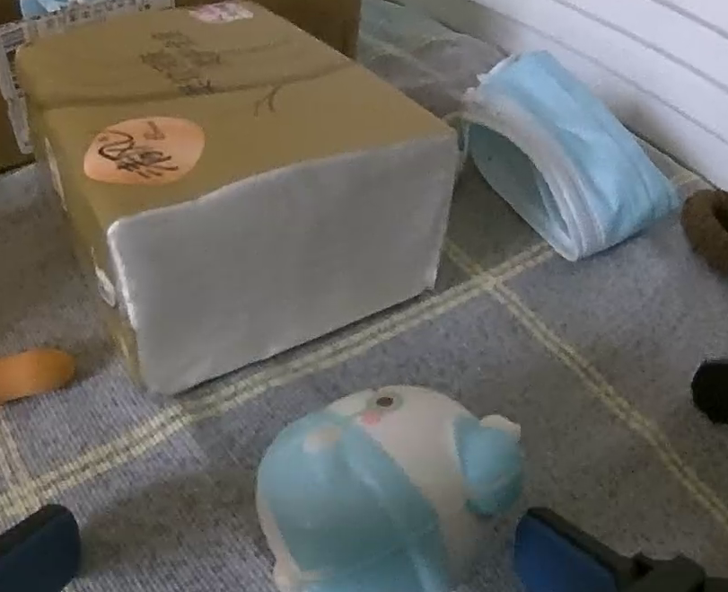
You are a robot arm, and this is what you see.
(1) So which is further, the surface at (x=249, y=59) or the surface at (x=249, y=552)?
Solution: the surface at (x=249, y=59)
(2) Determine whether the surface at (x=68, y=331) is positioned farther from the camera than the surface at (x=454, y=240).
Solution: no
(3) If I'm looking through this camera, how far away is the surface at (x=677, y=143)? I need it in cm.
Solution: 32.0 centimeters
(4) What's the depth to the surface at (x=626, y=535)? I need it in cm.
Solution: 15.4 centimeters
